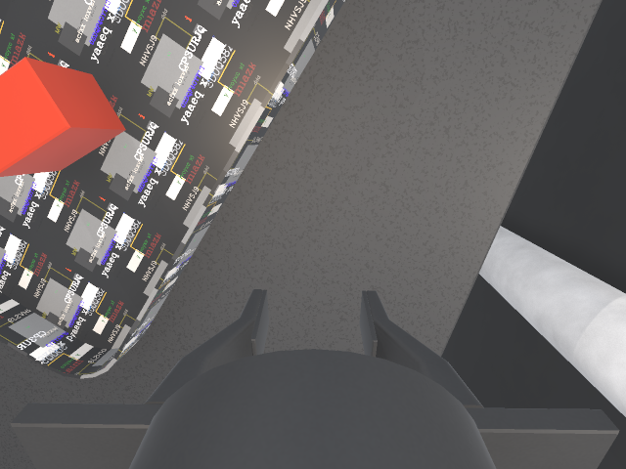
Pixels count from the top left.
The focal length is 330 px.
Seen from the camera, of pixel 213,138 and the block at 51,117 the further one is pixel 213,138.
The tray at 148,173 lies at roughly 7.7 inches from the camera.
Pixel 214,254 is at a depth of 8.2 inches.
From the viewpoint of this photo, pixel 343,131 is 7.2 inches away.
